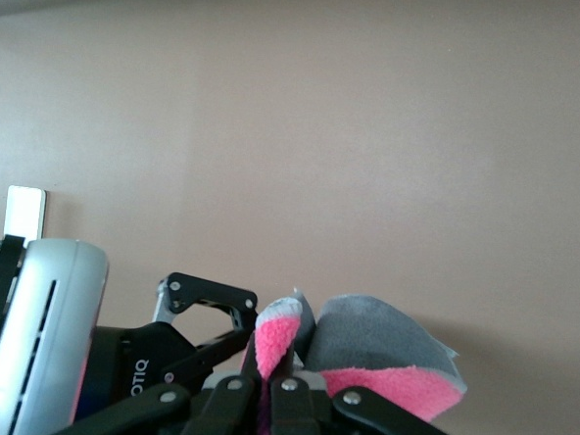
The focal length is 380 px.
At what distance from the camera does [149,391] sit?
112 millimetres

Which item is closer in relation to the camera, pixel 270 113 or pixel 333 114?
pixel 333 114

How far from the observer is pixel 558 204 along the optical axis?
0.411m

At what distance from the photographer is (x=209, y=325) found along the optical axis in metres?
0.594

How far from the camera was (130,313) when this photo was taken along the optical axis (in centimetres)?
66.4

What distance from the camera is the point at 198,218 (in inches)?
24.11

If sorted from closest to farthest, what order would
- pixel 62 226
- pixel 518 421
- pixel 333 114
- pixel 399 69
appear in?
pixel 518 421
pixel 399 69
pixel 333 114
pixel 62 226

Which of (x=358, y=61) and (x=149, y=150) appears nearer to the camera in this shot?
(x=358, y=61)

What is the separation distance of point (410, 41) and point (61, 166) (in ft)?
2.227

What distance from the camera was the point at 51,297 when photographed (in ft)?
0.572

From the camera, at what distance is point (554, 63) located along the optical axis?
1.372 feet

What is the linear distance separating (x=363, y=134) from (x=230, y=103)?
22.3cm

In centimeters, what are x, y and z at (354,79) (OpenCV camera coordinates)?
(8.8, -18.8, 51.4)

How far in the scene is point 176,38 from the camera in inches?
25.49

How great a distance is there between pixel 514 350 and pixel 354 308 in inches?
13.89

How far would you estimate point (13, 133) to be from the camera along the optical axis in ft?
2.707

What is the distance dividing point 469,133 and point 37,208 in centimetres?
79.8

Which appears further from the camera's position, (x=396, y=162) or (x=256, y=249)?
(x=256, y=249)

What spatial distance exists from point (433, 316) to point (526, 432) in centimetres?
15.6

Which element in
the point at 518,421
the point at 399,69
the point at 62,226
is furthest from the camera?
the point at 62,226

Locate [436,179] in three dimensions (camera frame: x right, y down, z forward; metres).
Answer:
(0.182, -0.047, 0.466)

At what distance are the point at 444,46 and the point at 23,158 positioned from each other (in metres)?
0.834

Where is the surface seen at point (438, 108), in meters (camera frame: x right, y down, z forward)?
(0.186, -0.137, 0.468)
